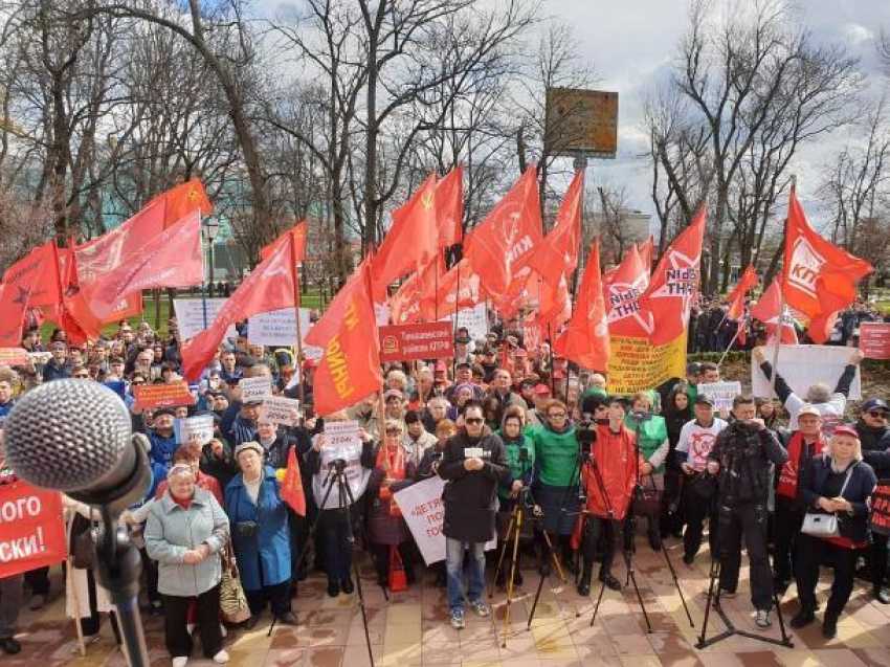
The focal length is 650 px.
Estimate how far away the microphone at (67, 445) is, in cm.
117.2
